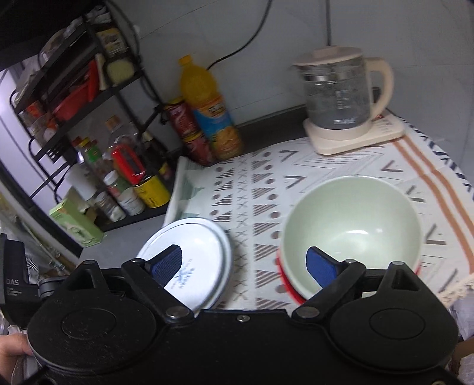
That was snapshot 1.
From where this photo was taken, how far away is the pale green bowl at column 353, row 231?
Roughly 0.257 m
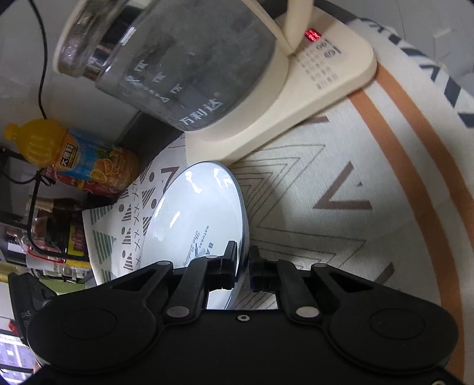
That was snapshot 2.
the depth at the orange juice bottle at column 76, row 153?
Roughly 0.285 m
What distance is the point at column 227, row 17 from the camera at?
Roughly 0.114 m
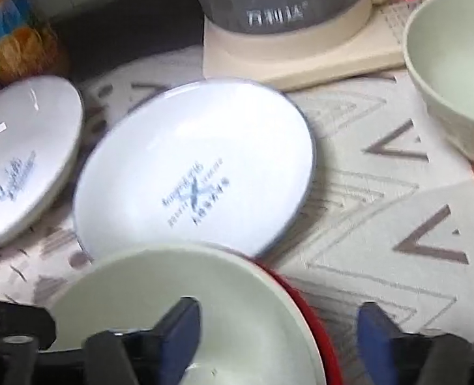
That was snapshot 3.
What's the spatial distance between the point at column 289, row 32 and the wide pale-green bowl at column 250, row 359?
Roughly 0.231 m
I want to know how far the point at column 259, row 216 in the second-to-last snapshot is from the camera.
Roughly 0.188 m
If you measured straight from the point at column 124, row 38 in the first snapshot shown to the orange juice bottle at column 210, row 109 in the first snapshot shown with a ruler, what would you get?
Roughly 0.299 m
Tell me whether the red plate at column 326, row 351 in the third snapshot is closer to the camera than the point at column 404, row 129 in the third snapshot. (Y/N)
Y
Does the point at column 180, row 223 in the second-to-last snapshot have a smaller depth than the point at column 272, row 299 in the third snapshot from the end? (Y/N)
Y
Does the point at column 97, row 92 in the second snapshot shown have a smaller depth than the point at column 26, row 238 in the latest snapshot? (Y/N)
Y
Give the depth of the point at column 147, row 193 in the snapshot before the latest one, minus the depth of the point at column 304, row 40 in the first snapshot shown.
-0.096 m
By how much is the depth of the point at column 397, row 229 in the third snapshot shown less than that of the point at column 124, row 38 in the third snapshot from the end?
0.095 m
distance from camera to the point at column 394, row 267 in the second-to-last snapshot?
Roughly 0.113 m
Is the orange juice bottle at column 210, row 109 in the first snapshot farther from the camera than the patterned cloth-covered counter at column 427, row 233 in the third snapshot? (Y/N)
Y
